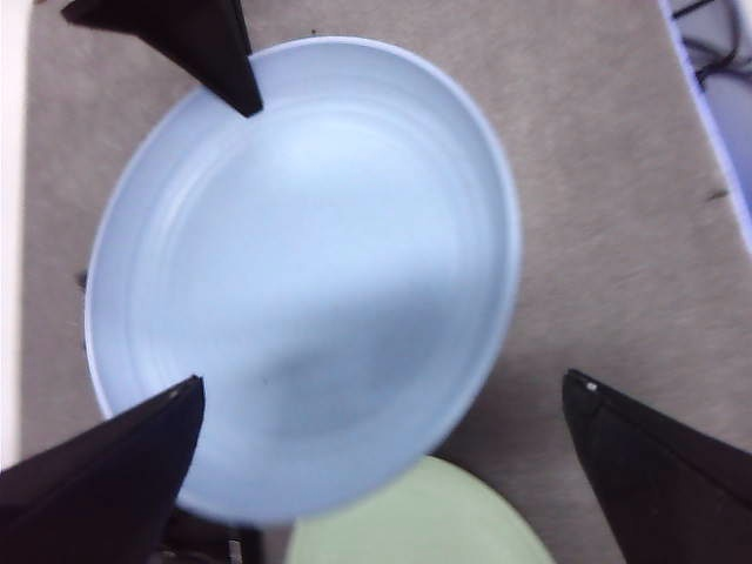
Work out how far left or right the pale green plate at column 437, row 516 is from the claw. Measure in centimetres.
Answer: right: 3
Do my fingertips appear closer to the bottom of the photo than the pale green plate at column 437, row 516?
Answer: no
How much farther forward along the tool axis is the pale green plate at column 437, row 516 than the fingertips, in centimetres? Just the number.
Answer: 15
